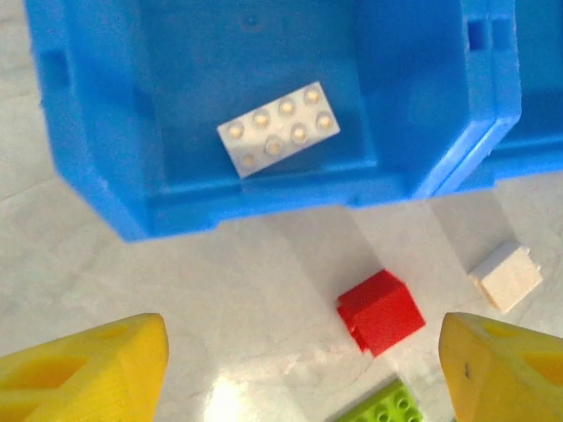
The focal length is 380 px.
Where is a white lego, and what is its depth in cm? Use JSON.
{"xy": [298, 120], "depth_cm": 21.8}
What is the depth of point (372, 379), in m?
0.265
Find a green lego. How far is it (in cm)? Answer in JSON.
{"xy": [393, 404], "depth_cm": 26.0}
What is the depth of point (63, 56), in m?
0.115
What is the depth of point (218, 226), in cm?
23.8
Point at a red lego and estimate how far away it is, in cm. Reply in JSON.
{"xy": [380, 314], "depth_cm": 22.8}
